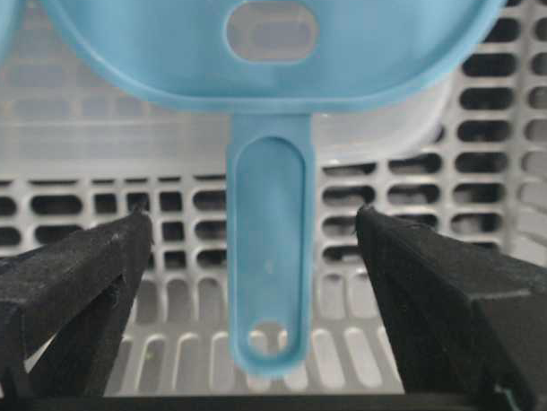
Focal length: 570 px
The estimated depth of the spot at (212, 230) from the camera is 9.7 inches.
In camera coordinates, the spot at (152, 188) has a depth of 9.3 inches.
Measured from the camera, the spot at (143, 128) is 8.9 inches away.
